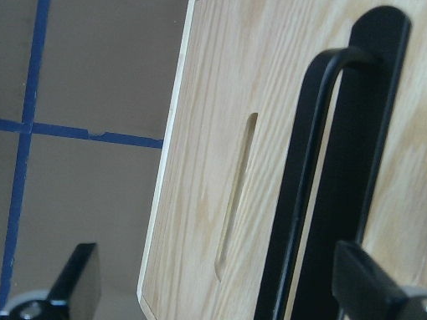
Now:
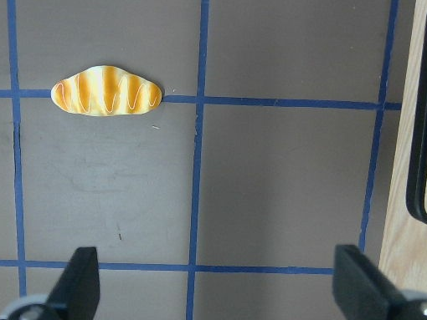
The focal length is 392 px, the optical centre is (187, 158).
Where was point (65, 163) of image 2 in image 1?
out of view
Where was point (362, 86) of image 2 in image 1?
out of view
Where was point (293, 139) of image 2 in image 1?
out of view
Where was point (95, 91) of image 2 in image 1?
out of view
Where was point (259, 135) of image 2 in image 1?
out of view
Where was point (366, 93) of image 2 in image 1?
[3, 106]
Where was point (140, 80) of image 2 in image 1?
out of view
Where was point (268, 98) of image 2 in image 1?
out of view
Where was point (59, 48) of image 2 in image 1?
out of view
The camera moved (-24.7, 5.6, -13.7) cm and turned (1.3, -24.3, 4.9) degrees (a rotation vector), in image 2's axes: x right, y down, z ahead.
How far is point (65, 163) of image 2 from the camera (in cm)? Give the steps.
Same point in image 1: out of view, so can't triangulate
Depth ~ 53.0 cm
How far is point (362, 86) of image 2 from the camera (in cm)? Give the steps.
Same point in image 1: out of view, so can't triangulate
Depth ~ 51.8 cm
